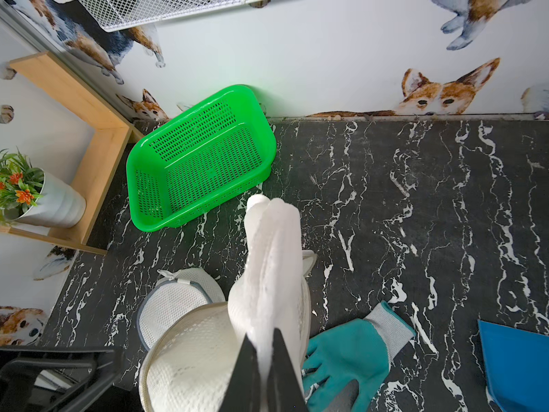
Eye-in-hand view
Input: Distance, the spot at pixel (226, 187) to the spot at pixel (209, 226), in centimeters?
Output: 13.1cm
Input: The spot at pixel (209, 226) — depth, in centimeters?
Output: 58.0cm
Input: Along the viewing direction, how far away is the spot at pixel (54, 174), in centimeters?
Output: 63.9cm
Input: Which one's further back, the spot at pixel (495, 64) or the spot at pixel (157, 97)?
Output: the spot at pixel (157, 97)
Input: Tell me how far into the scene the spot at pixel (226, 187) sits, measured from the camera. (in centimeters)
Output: 50.4cm
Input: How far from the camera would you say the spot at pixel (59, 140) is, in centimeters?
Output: 64.6cm
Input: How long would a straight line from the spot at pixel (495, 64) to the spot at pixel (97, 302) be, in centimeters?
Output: 100.6cm
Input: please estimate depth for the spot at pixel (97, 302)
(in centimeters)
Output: 58.2cm
